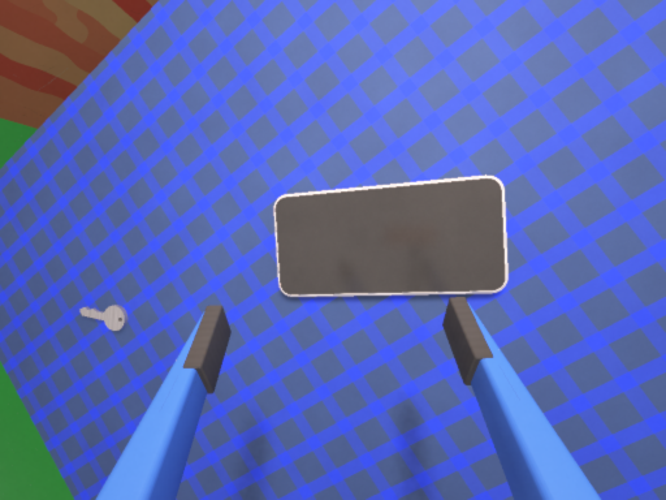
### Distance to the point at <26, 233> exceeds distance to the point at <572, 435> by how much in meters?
0.100 m.

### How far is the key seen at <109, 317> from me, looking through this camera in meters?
0.288 m.

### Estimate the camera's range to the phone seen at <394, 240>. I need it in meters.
0.224 m.

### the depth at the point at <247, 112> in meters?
0.253 m.

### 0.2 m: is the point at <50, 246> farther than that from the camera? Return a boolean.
True

